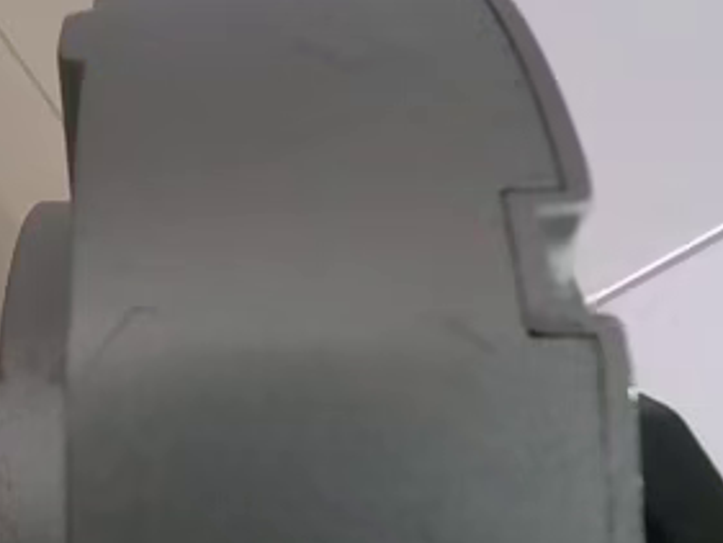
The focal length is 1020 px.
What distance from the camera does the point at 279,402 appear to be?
2.42 inches

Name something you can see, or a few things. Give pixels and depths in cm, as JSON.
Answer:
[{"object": "motor housing", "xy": [317, 443], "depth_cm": 6.1}]

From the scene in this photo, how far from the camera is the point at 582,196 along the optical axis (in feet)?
0.228

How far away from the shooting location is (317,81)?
0.073 meters

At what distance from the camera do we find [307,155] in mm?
69

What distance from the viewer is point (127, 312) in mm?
62

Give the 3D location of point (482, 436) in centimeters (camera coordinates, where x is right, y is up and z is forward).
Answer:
(0.7, -1.0, 6.3)

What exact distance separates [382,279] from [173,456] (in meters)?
0.017

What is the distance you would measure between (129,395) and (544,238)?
0.090ft

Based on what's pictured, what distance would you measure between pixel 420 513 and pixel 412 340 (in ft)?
0.034

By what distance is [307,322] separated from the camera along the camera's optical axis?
0.205ft

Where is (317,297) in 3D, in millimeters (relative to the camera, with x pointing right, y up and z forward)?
(-3, -2, 64)

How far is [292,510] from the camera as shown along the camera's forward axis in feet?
0.199

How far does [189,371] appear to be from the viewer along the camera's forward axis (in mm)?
62
